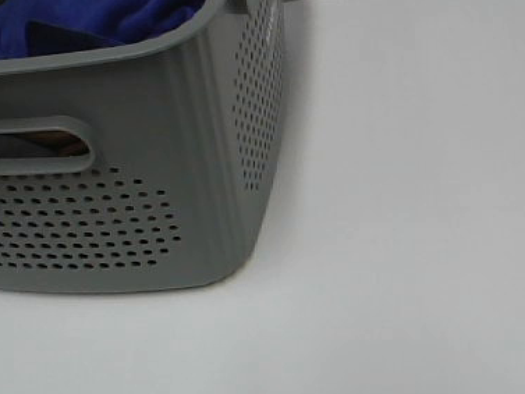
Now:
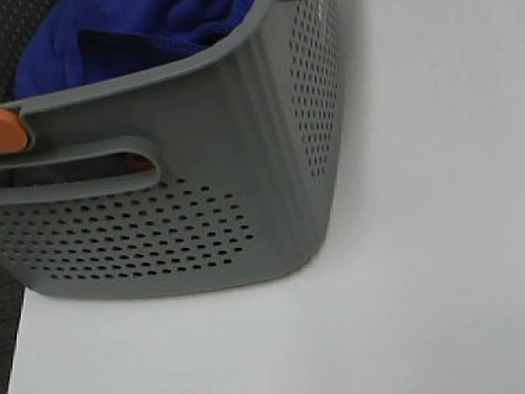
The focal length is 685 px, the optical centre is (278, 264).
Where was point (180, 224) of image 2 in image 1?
[108, 217]
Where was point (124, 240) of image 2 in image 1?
[48, 227]
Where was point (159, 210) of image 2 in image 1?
[88, 199]
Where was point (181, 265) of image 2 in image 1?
[104, 261]
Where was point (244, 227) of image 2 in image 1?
[172, 227]
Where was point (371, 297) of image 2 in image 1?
[290, 312]
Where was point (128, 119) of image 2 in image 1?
[68, 97]
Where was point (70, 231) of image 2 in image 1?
out of view
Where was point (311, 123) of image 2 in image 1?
[249, 137]
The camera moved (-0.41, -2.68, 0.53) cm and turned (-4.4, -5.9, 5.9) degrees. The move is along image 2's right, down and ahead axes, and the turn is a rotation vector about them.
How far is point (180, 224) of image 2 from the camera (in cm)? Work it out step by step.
Match in image 1: (108, 217)
Lens distortion: small
Corrected for the turn = (108, 217) rotated by (4.4, 5.9, -5.9) degrees = (174, 179)
Shift in y = 179 - 224 = -45 px
Pixels from centre = 179 - 264 = -85 px
Depth = (focal length × move down - pixels from centre × move ahead) / shift = (685 × (-2.68) - (-85) × 0.53) / (-45) = (-1835.8 - (-45.05)) / (-45) = -1790.75 / (-45) = 39.8 cm
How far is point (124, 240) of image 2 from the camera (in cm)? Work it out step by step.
Match in image 1: (48, 227)
Lens distortion: small
Corrected for the turn = (48, 227) rotated by (4.4, 5.9, -5.9) degrees = (118, 196)
Shift in y = 196 - 240 = -44 px
Pixels from centre = 196 - 264 = -68 px
Depth = (focal length × move down - pixels from centre × move ahead) / shift = (685 × (-2.68) - (-68) × 0.53) / (-44) = (-1835.8 - (-36.04)) / (-44) = -1799.76 / (-44) = 40.9 cm
